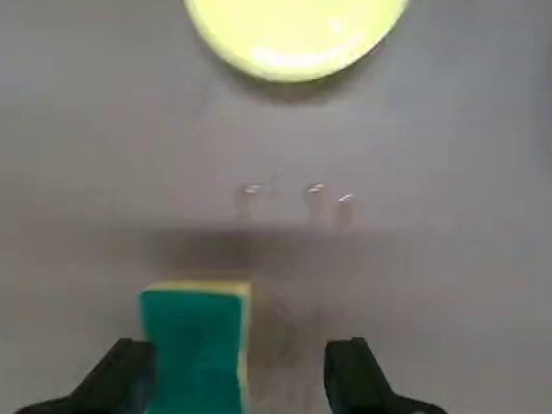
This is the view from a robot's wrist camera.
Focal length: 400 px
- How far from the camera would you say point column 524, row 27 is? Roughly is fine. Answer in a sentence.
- In camera coordinates, point column 524, row 27 has a depth of 25 cm.
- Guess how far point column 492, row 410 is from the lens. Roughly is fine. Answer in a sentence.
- Relative to the camera, point column 492, row 410 sits at a depth of 27 cm.
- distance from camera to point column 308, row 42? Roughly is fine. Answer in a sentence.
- From where the picture was taken, point column 308, row 42 is about 24 cm away.
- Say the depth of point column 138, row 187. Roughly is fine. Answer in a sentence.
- From the lens, point column 138, row 187 is about 27 cm away.
